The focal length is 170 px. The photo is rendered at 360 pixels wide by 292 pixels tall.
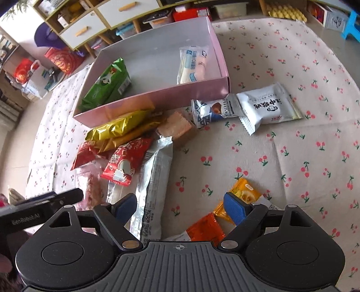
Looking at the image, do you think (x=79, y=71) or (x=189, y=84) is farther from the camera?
(x=79, y=71)

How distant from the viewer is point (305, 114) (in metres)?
0.173

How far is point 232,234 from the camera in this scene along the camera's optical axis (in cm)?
6.3

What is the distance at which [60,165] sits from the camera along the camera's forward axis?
0.280m

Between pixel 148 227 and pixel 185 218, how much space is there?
0.144 feet

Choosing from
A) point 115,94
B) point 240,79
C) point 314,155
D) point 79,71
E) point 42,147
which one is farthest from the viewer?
point 79,71

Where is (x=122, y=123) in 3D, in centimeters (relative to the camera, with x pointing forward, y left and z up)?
(19.3, 7.1, 3.8)

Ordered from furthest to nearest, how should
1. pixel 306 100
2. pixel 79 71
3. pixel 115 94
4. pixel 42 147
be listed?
pixel 79 71 → pixel 42 147 → pixel 115 94 → pixel 306 100

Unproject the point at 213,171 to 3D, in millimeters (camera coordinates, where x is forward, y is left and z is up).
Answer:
(190, -38, -19)

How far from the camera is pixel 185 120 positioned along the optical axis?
202mm

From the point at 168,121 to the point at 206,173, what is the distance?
0.262 feet

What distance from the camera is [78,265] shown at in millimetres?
39

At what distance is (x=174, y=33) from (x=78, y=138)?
29.0cm

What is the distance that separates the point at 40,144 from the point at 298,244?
1.755ft

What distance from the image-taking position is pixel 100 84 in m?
0.232

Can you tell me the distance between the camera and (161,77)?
0.268 meters

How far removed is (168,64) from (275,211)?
289 millimetres

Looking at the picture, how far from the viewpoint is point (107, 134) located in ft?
0.661

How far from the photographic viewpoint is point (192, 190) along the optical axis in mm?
190

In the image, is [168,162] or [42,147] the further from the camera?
[42,147]

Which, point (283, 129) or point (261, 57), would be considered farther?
point (261, 57)

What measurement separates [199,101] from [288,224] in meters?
0.183

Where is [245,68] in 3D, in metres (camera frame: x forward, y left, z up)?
(0.226, -0.102, 0.137)
